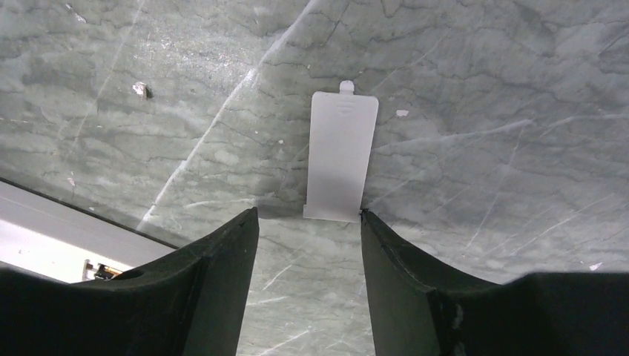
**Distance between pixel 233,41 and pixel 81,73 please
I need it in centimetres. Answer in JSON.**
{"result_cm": 6.1}

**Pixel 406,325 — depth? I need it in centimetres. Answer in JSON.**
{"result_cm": 6.6}

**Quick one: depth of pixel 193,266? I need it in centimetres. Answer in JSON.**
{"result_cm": 8.1}

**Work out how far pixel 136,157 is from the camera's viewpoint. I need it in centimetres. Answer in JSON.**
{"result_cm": 14.0}

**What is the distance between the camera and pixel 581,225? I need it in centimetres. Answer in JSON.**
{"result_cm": 14.5}

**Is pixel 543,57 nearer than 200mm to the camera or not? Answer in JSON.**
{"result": true}

